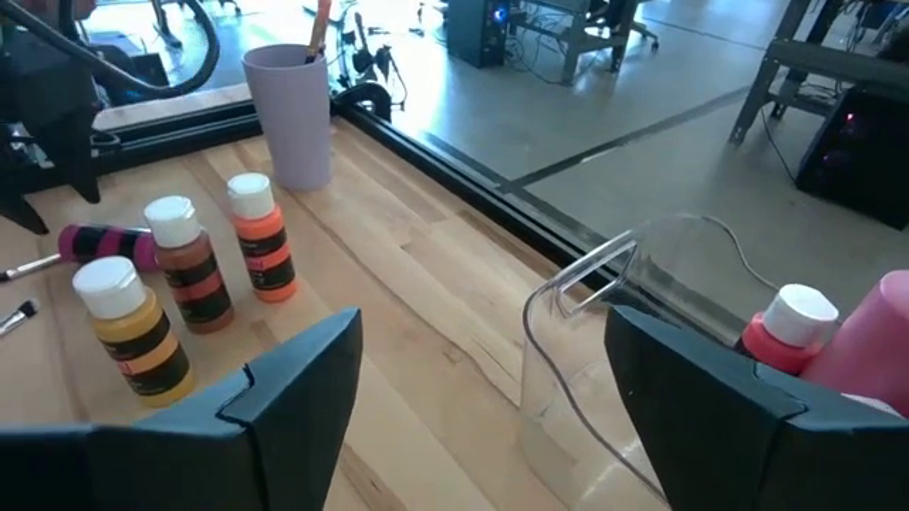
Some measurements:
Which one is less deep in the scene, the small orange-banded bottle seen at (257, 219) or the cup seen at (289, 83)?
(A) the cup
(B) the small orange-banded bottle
(B) the small orange-banded bottle
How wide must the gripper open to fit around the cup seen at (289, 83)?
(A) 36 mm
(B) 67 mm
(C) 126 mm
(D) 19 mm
(B) 67 mm
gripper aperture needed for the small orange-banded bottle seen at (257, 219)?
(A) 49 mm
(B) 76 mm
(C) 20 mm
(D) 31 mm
(D) 31 mm
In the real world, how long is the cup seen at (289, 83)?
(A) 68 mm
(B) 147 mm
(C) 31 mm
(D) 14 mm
(B) 147 mm
